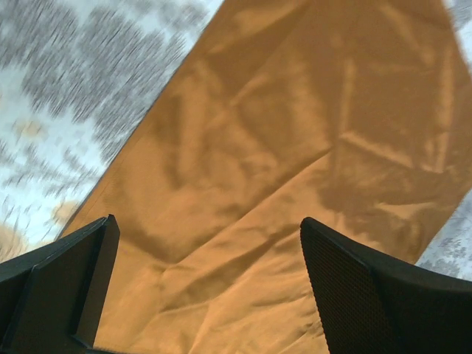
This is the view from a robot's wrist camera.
Q1. How far forward, along the gripper's axis, is the cloth at (317,119) from the tips of the jaws?
A: 9.7 in B: 6.6 in
A1. B: 6.6 in

Q2. The cloth at (317,119), relative to the gripper: left side or right side?
A: right B: left
A2. A: right

